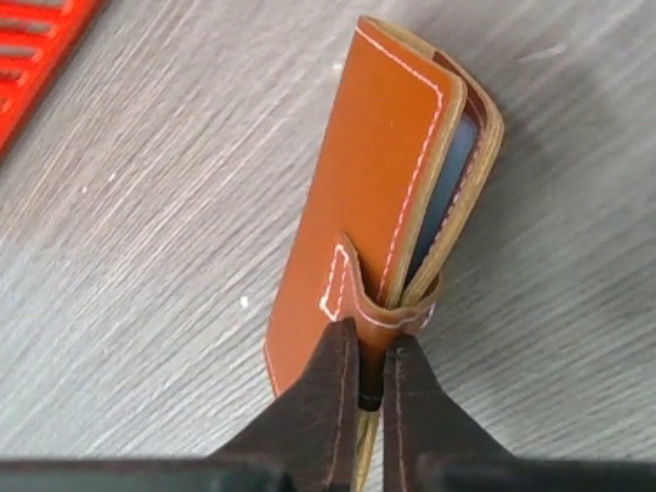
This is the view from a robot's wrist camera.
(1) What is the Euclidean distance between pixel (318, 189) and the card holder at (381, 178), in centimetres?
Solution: approximately 3.9 cm
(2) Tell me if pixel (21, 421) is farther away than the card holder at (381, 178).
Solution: yes
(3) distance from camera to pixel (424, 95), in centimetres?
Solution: approximately 12.9 cm
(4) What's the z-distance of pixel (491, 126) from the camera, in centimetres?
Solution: approximately 12.6 cm
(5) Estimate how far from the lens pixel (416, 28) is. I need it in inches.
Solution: approximately 7.5 in
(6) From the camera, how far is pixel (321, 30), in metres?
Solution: approximately 0.213 m
